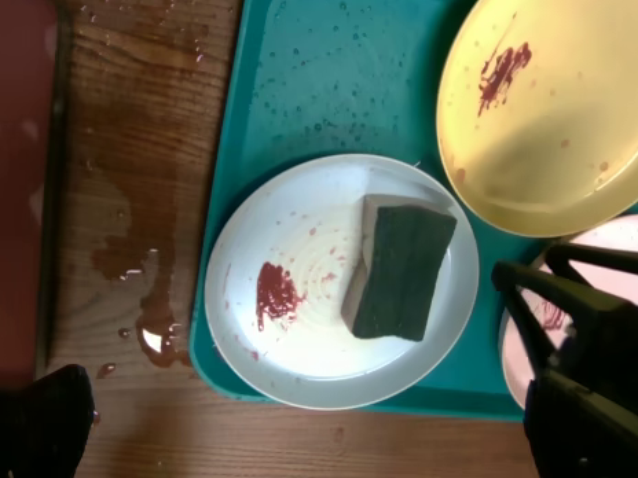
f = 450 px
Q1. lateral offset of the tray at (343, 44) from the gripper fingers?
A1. right 2.1 centimeters

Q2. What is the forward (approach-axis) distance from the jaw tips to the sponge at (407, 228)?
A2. 17.8 centimeters

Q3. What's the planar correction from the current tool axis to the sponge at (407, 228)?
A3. right 6.1 centimeters / down 4.8 centimeters

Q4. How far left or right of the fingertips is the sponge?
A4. right 6.1 centimeters

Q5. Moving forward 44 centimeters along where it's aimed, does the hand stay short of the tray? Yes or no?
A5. no

